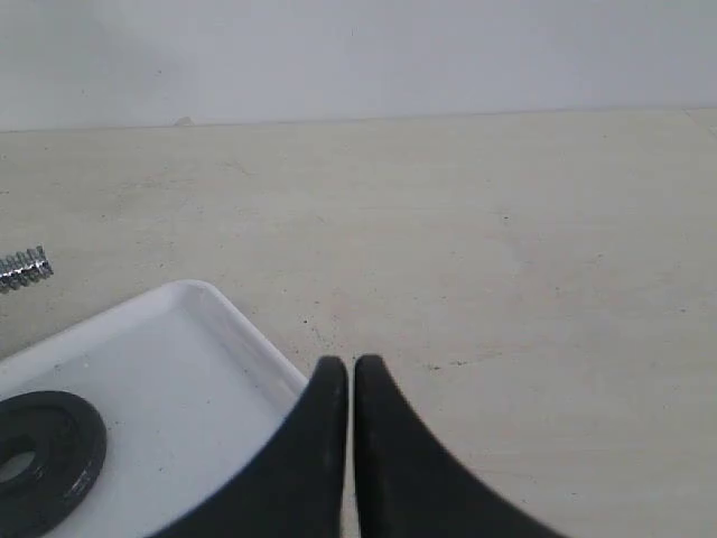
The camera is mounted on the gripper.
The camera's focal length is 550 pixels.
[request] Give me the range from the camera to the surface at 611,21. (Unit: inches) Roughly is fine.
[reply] 24
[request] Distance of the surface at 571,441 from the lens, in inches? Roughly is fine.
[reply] 12
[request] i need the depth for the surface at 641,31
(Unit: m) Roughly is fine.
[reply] 0.61
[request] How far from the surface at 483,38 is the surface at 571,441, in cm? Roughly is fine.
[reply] 45
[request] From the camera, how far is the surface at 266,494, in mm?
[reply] 67
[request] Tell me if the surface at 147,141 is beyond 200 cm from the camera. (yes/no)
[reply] no
